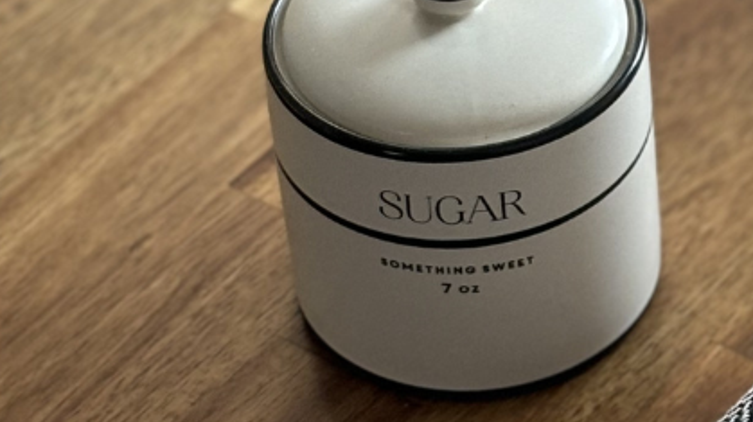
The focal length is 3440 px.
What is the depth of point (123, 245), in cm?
87.0
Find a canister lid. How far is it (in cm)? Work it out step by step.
Pixel: (455, 33)
Endpoints: (266, 47), (642, 18)
Apparent size = √((642 - 266)² + (47 - 18)²) = 377 px
Physical size ≈ 8.3 cm
Distance from the camera = focal length · physical size / apparent size = 3440 · 8.3 / 377 = 75.7 cm
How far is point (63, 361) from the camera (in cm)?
84.3
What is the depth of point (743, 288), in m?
0.864
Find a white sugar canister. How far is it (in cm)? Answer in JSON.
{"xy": [466, 148], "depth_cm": 75.3}
